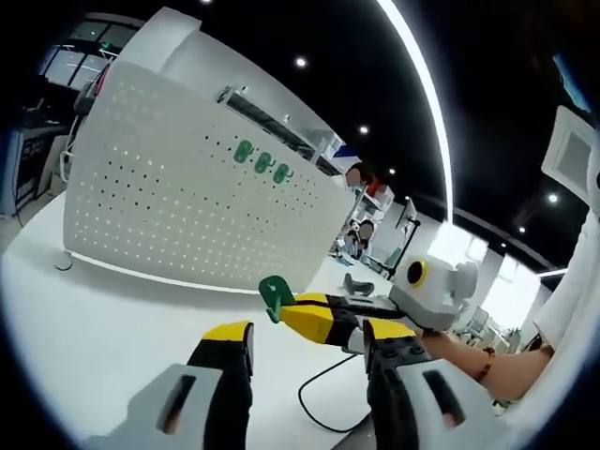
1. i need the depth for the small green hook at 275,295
~15.7 cm
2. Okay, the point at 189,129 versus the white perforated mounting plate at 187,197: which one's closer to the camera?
The point at 189,129
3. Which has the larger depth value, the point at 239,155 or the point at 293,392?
The point at 239,155
